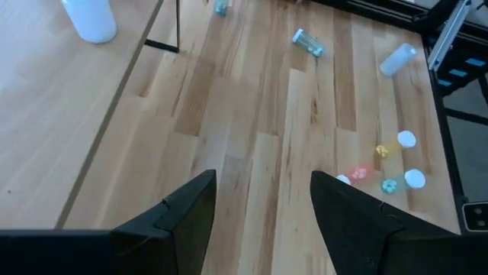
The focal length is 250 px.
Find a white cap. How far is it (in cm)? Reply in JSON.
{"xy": [414, 175], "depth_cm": 35.2}
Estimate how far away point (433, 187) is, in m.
0.42
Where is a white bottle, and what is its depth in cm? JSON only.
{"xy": [90, 14], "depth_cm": 20.5}
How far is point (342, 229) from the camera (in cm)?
7.9
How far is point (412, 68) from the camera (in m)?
0.53
